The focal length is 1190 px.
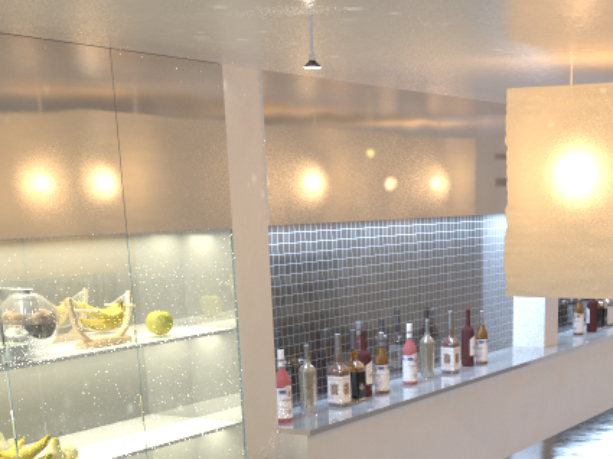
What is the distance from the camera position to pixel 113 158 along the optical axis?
248 centimetres

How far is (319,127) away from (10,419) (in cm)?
121

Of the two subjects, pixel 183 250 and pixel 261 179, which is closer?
pixel 183 250

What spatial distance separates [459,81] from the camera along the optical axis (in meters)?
3.23

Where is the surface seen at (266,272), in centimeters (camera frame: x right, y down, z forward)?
(-9, 10, 292)

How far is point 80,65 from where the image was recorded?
2426mm

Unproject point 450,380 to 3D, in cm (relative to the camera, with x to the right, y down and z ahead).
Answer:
(43, 44, 364)

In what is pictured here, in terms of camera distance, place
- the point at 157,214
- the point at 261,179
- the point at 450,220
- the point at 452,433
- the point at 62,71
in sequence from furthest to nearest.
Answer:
the point at 450,220 → the point at 452,433 → the point at 261,179 → the point at 157,214 → the point at 62,71

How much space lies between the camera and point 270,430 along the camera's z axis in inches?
115

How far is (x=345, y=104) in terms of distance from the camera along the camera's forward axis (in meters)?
3.22

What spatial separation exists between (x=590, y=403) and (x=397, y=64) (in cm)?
221

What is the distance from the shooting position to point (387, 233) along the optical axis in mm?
3652

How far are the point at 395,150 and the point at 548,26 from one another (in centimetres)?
127

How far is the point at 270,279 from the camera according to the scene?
2.93m

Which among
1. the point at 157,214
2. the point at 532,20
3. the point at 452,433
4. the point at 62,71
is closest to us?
the point at 532,20

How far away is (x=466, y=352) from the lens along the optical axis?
154 inches

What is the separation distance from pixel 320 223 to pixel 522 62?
802mm

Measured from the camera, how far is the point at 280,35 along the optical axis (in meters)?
2.30

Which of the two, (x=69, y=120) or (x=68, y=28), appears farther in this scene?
(x=69, y=120)

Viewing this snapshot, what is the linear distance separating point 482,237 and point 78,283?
2.09 meters

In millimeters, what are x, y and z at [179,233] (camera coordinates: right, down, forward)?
(-262, 19, 2639)

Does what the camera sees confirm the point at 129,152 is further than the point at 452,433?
No

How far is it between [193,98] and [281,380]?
2.31 feet
